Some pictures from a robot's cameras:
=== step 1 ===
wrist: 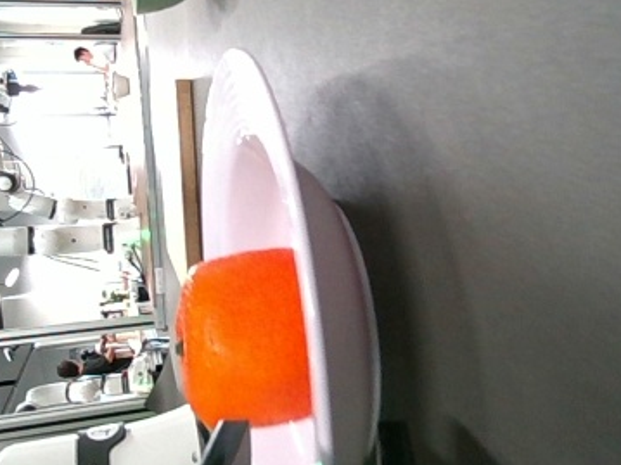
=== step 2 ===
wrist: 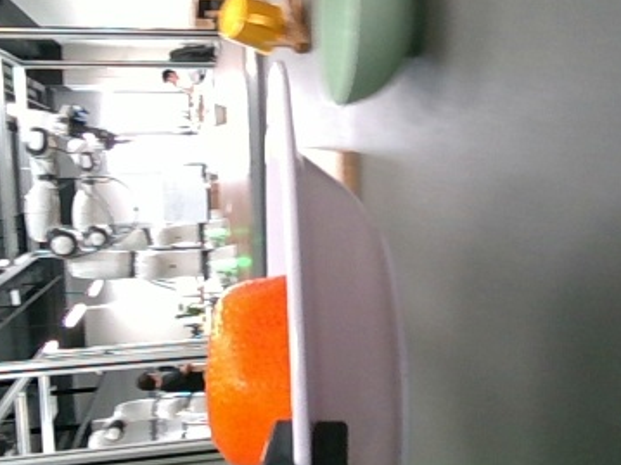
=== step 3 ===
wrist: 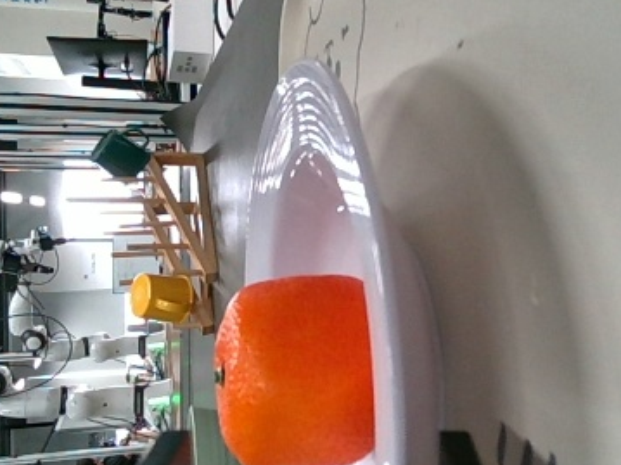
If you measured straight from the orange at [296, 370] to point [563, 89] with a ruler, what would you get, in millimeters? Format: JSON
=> {"answer_mm": 115}
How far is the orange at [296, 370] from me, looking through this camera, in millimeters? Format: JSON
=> {"answer_mm": 206}
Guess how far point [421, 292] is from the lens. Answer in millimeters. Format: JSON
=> {"answer_mm": 197}
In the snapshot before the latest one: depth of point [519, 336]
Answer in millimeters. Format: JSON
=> {"answer_mm": 346}
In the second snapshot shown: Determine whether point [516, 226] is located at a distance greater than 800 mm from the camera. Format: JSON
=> {"answer": false}
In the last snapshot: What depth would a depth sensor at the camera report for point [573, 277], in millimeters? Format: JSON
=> {"answer_mm": 134}
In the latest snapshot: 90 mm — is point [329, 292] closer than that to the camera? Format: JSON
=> {"answer": false}
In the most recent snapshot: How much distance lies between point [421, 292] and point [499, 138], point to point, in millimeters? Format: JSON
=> {"answer_mm": 54}
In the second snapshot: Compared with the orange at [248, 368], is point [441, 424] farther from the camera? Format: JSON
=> {"answer": true}
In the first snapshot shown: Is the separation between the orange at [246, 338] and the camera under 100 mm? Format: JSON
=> {"answer": false}
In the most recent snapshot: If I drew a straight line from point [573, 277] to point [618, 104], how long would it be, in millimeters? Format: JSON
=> {"answer_mm": 36}
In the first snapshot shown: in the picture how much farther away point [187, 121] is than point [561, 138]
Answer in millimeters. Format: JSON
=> {"answer_mm": 568}
